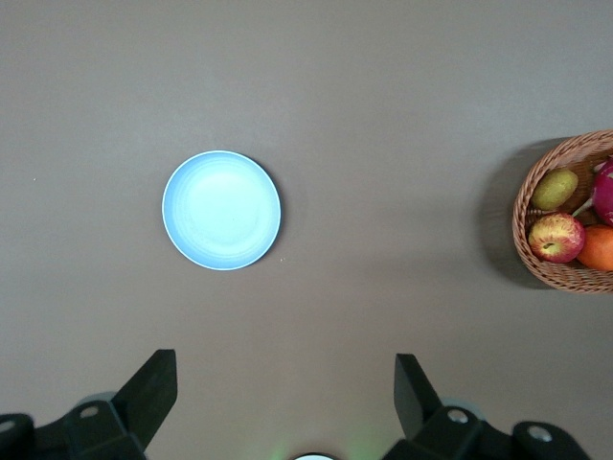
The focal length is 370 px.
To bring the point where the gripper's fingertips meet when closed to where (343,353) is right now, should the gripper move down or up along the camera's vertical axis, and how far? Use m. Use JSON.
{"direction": "down", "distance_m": 0.154}

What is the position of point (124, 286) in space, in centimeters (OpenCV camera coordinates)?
(-33.6, 9.5, 67.3)

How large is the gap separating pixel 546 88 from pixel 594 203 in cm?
19.3

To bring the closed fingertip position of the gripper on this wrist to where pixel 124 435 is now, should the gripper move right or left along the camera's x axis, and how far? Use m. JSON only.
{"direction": "left", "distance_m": 0.034}

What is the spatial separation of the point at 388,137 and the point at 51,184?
588mm

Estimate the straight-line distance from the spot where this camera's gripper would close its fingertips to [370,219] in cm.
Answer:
48.6

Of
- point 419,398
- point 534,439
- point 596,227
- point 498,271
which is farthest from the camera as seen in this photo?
point 498,271

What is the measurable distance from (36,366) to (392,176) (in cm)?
75.7

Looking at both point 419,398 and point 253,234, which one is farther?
point 253,234

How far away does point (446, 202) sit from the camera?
24.33 inches

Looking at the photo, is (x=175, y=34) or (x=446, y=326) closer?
(x=175, y=34)

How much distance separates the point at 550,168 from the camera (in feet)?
1.86

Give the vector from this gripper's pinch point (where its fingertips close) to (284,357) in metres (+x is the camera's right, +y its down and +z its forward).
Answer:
(-0.035, 0.165, 0.518)

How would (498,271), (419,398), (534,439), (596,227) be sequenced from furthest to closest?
(498,271) > (596,227) > (419,398) > (534,439)

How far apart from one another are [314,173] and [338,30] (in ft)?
0.74

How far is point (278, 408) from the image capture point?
27.62 inches

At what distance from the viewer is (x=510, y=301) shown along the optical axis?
0.64 m

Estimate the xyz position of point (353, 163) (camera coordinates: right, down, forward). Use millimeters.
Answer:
(73, -117, 614)

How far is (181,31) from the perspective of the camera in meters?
0.59

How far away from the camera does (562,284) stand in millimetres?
573

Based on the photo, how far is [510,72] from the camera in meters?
0.58

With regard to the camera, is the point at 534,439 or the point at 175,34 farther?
the point at 175,34

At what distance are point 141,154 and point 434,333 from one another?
0.60 m

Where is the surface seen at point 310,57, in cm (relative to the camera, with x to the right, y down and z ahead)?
(0.2, -28.2, 58.9)

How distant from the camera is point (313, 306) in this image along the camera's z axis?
2.170 feet

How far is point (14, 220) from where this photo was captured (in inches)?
26.05

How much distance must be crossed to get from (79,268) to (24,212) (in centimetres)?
13.8
